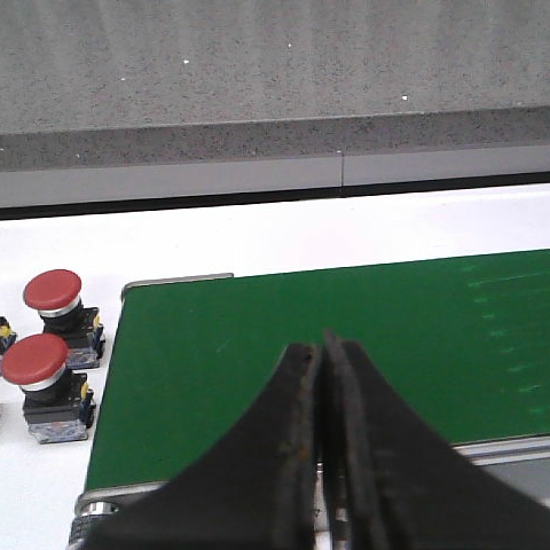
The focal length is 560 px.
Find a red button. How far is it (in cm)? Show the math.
Position in the image: (54, 289)
Endpoints: (24, 289), (79, 289)
Span in pixels = 79 - 24 = 55 px
Actual span ~ 3.7 cm
Depth = focal length * actual span / span in pixels = 560 * 3.7 / 55 = 37.7 cm
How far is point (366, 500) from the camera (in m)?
0.07
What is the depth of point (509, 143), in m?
0.57
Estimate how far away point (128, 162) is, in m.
0.55
